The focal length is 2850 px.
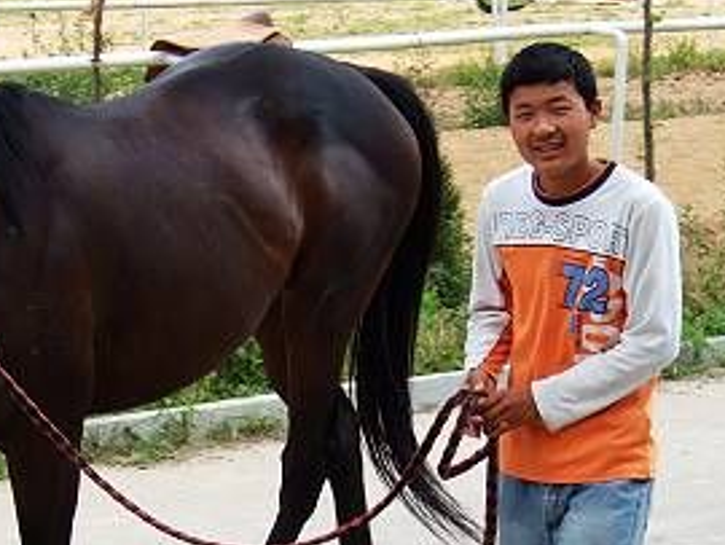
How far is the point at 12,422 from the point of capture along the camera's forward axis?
6631 millimetres

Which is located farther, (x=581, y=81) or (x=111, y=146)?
(x=111, y=146)

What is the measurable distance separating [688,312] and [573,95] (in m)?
7.39

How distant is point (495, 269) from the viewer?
5.90 metres

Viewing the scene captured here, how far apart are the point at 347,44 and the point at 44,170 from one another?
5159mm

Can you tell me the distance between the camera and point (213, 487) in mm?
9989

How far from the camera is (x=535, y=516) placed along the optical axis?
226 inches

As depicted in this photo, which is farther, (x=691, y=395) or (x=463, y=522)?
(x=691, y=395)

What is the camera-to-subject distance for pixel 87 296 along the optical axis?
688cm

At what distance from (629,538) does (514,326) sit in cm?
51

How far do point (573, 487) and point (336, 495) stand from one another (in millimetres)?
2399

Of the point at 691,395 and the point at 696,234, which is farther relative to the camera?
the point at 696,234

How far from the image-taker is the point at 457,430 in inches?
241

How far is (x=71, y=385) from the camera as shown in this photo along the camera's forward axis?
6.78 m

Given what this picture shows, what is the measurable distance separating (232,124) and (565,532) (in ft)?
7.48

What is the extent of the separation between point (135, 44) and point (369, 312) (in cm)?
1788

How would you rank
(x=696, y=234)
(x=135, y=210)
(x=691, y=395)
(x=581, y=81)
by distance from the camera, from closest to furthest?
(x=581, y=81) < (x=135, y=210) < (x=691, y=395) < (x=696, y=234)

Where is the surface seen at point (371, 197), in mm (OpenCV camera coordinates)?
(26, -207, 7887)

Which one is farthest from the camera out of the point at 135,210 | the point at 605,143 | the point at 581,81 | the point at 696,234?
the point at 605,143

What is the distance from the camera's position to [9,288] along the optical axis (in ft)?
21.8

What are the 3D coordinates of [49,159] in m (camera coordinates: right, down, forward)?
(-0.76, -0.27, 6.91)

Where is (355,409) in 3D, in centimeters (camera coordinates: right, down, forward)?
(-2, 39, 813)

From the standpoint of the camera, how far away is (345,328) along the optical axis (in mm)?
7874
